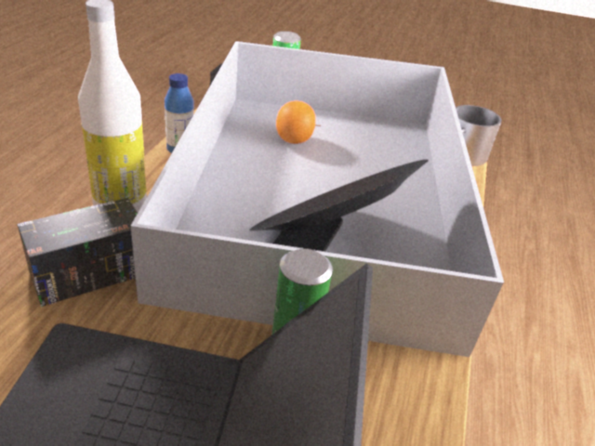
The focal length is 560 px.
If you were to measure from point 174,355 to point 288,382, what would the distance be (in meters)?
0.175

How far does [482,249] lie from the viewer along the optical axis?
0.661m

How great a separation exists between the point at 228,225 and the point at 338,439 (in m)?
0.476

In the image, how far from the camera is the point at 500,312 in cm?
179.9

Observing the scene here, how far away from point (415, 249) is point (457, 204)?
0.086m

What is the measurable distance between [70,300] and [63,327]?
0.182 ft

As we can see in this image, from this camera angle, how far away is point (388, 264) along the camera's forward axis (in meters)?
0.597

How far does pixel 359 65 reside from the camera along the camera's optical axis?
108.0cm

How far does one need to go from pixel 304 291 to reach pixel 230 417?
141 mm

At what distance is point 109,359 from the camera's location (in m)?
0.589

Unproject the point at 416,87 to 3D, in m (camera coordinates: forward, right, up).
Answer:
(1.096, 0.230, 0.261)

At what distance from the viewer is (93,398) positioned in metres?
0.549

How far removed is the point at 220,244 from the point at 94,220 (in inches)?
6.93

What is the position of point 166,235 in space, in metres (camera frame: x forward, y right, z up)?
(0.604, -0.143, -0.014)

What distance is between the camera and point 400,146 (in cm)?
105.4

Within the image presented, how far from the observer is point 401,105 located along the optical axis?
3.676ft

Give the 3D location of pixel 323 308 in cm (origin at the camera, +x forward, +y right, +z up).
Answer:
(51.7, 2.4, -7.8)

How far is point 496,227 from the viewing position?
2.171 m
